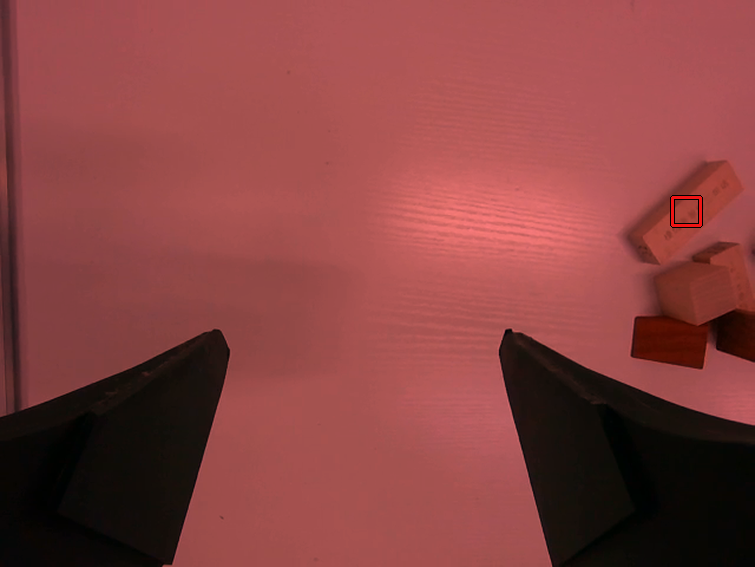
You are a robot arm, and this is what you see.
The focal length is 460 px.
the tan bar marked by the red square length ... 8 centimetres.
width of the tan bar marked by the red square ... 3 centimetres.
